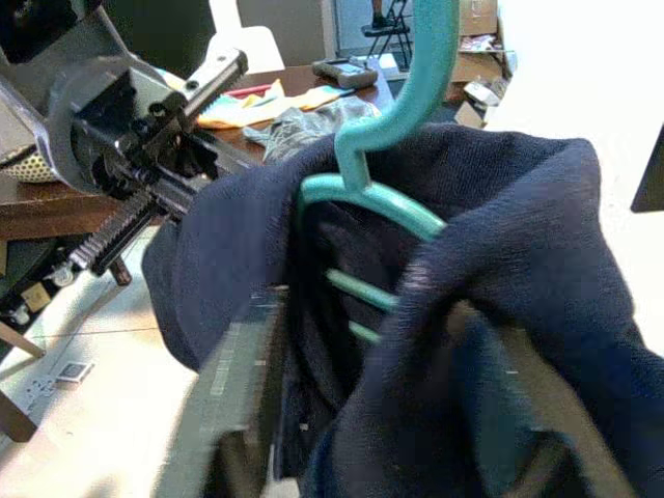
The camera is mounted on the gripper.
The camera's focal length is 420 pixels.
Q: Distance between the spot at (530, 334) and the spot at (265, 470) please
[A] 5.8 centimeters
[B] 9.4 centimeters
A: A
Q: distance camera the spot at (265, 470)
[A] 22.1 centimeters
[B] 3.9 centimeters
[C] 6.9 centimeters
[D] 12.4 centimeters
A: C
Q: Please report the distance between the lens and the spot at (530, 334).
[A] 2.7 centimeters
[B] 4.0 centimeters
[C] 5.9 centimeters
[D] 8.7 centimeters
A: D
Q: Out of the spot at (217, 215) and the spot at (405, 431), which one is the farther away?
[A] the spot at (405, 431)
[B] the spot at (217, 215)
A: B
